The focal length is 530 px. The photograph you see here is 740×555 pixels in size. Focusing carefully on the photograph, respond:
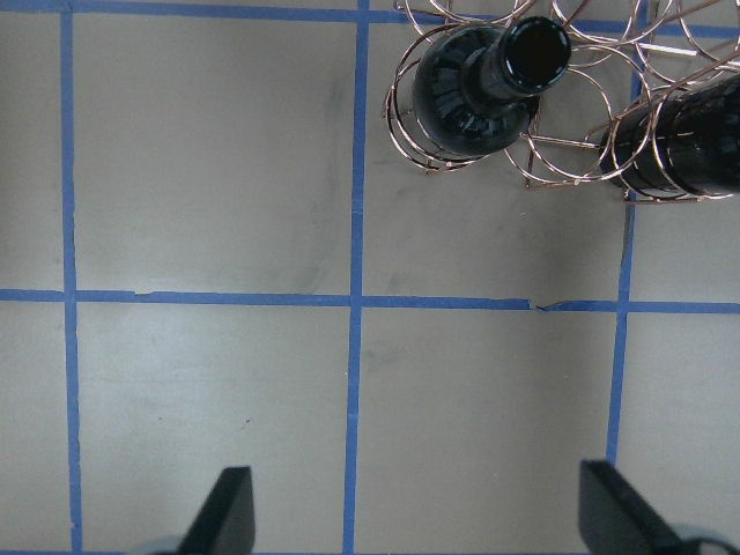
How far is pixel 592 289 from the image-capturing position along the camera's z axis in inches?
18.58

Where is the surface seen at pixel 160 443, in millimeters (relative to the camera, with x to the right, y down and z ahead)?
(-192, 150, 472)

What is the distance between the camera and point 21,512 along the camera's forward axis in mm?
474

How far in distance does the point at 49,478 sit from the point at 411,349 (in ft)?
1.118

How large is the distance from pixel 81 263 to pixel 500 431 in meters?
0.394

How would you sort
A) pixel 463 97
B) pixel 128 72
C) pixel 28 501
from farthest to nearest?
pixel 28 501 > pixel 128 72 > pixel 463 97

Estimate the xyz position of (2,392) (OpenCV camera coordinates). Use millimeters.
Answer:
(-325, 103, 462)

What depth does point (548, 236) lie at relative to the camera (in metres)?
0.466

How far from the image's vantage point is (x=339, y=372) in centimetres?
47.2

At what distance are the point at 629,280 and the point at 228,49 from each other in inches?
15.61

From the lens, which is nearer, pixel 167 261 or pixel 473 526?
pixel 167 261

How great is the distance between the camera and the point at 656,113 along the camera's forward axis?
0.353 meters

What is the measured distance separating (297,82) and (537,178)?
0.691ft

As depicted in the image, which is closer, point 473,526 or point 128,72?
point 128,72

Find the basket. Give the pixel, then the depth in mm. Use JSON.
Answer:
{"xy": [555, 143], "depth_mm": 456}

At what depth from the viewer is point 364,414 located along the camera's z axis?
0.476m

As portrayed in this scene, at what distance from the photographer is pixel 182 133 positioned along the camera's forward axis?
0.446m

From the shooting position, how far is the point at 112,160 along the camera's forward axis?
0.446 m
